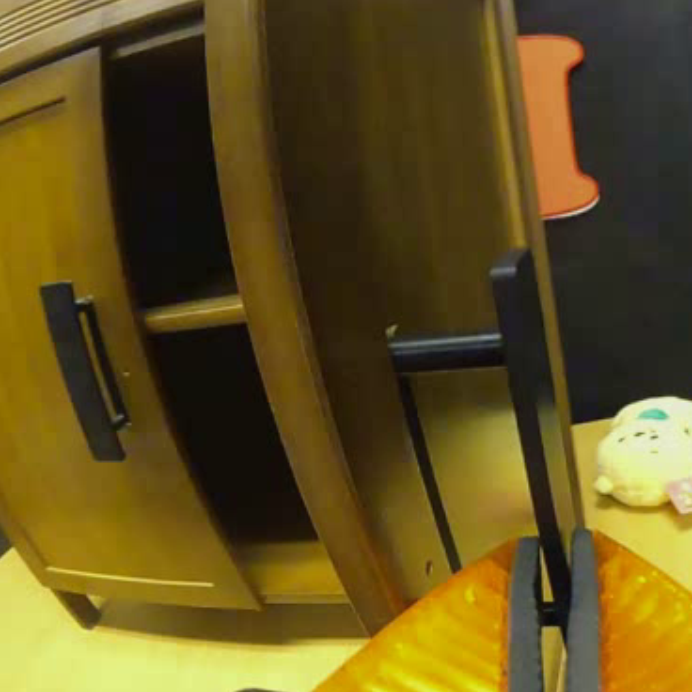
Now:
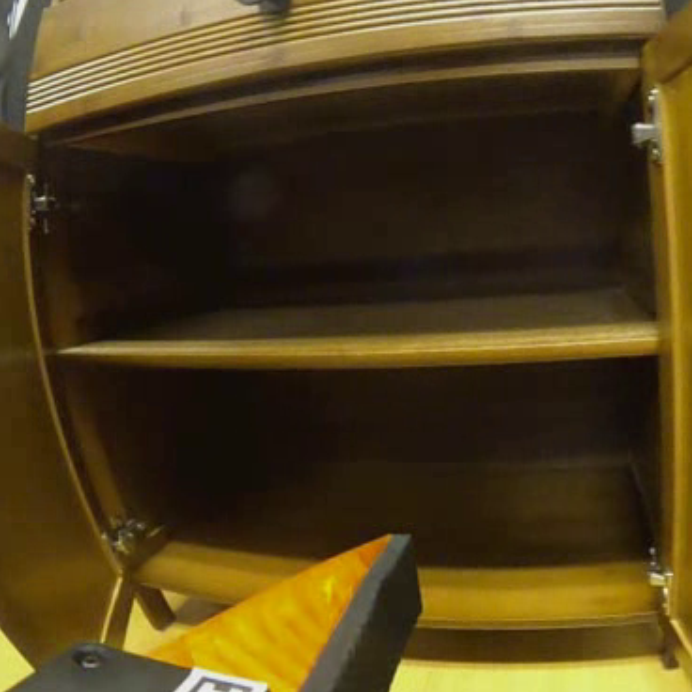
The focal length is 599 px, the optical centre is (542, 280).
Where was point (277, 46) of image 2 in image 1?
[108, 6]
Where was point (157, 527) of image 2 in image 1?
hidden
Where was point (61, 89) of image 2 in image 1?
out of view
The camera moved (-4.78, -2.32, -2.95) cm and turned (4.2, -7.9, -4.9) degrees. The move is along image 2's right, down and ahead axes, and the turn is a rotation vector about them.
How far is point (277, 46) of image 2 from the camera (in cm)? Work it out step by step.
Same point in image 1: (108, 6)
Lens distortion: too large to triangulate
Depth by eye ≈ 38.2 cm
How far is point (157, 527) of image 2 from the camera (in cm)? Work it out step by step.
Same point in image 1: hidden, so can't triangulate
Depth by eye ≈ 54.5 cm
